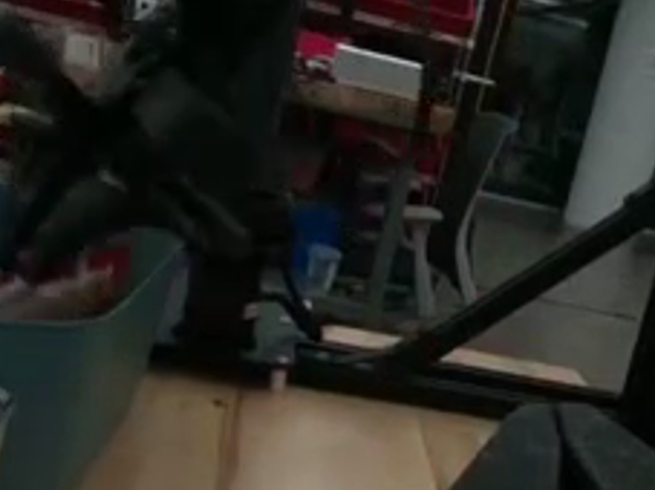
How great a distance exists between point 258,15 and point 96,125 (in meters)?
0.10

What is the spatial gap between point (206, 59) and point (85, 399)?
7.27 inches

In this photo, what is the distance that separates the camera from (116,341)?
0.49 metres

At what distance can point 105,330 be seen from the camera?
453 mm

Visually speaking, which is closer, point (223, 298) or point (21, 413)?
point (21, 413)

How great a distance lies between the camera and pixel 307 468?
613mm

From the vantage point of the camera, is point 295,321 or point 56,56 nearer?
point 56,56

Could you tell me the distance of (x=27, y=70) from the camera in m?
0.46

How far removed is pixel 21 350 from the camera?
0.43 metres

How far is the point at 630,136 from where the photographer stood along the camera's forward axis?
4741 millimetres

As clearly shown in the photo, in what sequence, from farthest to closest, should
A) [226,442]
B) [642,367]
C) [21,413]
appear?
[642,367], [226,442], [21,413]

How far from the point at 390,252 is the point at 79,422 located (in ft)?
7.88

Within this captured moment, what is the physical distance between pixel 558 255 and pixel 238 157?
0.33 meters

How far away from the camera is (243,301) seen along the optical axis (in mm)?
737

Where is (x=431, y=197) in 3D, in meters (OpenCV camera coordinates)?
(0.333, -0.149, 2.939)

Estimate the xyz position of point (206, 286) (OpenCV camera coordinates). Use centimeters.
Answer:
(-8.9, 3.3, 73.8)

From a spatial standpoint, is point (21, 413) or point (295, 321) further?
point (295, 321)

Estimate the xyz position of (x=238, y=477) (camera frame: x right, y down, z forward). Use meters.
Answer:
(-0.053, 0.144, 0.586)

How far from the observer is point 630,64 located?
15.510 ft

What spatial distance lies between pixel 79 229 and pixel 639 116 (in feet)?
15.17

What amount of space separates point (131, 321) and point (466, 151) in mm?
2504

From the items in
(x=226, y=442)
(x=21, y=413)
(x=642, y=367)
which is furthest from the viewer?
(x=642, y=367)

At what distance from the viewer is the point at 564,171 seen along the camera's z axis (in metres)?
4.81
